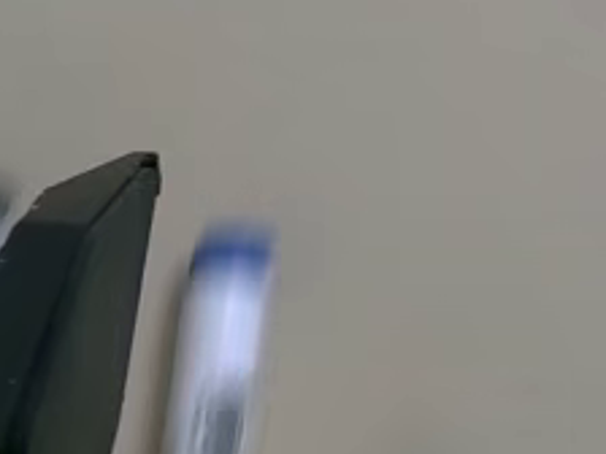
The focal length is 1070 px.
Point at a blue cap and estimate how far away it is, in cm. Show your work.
Pixel: (225, 244)
Edges: (195, 249), (270, 246)
Apparent size = sqrt((270 - 195)^2 + (249 - 246)^2) = 75 px
True size: about 1.5 cm
Depth = focal length * true size / apparent size = 1070 * 1.5 / 75 = 21.4 cm
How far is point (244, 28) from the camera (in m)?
0.23
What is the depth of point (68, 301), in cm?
9.4
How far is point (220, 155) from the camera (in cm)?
22.1
